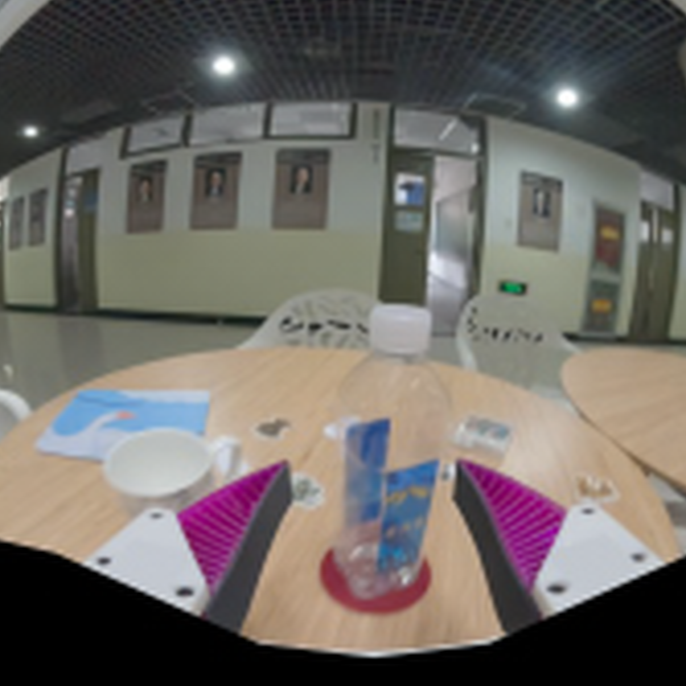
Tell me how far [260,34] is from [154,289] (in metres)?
3.04

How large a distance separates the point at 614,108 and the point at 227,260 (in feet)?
14.25

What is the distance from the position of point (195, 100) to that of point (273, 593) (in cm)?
394.9

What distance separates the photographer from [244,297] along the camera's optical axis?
3.89 m

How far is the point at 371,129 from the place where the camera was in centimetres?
338.7

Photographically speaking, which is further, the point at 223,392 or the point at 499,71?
the point at 499,71

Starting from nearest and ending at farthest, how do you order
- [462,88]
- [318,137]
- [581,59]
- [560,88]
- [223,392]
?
1. [223,392]
2. [581,59]
3. [560,88]
4. [462,88]
5. [318,137]

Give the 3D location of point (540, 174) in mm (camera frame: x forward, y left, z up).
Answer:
(3330, -2221, 1930)

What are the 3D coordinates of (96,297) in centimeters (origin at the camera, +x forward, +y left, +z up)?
(382.0, 322.9, 54.7)

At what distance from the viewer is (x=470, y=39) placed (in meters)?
1.66

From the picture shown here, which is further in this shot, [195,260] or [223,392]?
[195,260]

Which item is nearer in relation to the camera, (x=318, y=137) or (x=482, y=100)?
(x=482, y=100)

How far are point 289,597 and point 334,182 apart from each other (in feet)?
12.48

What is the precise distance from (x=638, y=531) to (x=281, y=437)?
627 mm

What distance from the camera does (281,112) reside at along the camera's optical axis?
3294mm

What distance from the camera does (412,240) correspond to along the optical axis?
377.6 cm

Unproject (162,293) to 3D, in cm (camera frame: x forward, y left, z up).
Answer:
(383.9, 214.6, 56.0)

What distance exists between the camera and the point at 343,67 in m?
2.36

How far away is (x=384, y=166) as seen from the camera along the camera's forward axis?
3.52m

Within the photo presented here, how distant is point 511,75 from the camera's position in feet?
6.90

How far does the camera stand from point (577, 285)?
3710 mm

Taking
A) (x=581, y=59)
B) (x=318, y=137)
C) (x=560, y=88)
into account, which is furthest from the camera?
(x=318, y=137)

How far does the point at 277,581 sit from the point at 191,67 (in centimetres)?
330.5
